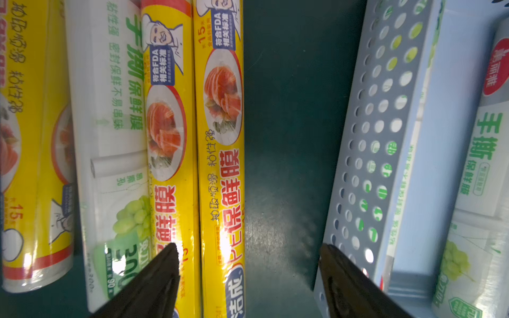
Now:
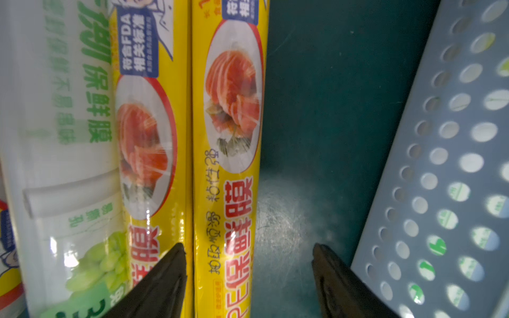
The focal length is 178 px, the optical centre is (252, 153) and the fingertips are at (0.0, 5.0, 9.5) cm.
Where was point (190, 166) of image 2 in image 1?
[195, 142]
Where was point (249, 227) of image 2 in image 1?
[238, 186]
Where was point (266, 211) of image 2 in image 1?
[254, 184]
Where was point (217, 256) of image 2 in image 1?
[216, 207]
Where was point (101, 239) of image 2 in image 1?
[135, 198]
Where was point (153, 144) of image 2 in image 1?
[171, 128]
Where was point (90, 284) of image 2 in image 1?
[128, 230]
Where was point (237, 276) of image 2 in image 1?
[232, 223]
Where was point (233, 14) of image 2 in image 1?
[219, 45]
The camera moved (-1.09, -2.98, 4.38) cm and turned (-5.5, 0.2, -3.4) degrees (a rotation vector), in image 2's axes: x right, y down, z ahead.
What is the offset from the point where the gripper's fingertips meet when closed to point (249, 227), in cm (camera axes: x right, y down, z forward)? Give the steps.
In image 1: (238, 186)
Lens distortion: small
With the camera's turn undone = (238, 186) rotated by (5.5, -0.2, 3.4) degrees = (236, 168)
Disparity in y = 168 − 227 = -59 px
Pixels from centre = 168 − 153 = 15 px
Depth = (focal length × move down − pixels from centre × move ahead) ÷ disparity = (178 × (-2.98) − 15 × 4.38) ÷ (-59) = (-530.44 − 65.7) ÷ (-59) = -596.14 ÷ (-59) = 10.1 cm
Right of the camera ≈ -0.2 cm
Down from the camera ≈ 3.9 cm
From the fingertips = (right, down, depth) − fingertips = (-0.2, 3.9, 10.1) − (0.0, 5.0, 9.5) = (-0.2, -1.1, 0.6) cm
Would closing now pinch that exact spot? maybe
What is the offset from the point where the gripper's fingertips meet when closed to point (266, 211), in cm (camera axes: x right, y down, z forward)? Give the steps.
In image 1: (254, 184)
Lens distortion: small
With the camera's turn undone = (254, 184) rotated by (5.5, -0.2, 3.4) degrees = (252, 167)
Disparity in y = 167 − 211 = -44 px
Pixels from centre = 167 − 153 = 14 px
Depth = (focal length × move down − pixels from centre × move ahead) ÷ disparity = (178 × (-2.98) − 14 × 4.38) ÷ (-44) = (-530.44 − 61.32) ÷ (-44) = -591.76 ÷ (-44) = 13.4 cm
Right of the camera ≈ 1.1 cm
Down from the camera ≈ 4.0 cm
From the fingertips = (right, down, depth) − fingertips = (1.1, 4.0, 13.4) − (0.0, 5.0, 9.5) = (1.1, -1.0, 3.9) cm
Would closing now pinch that exact spot? no
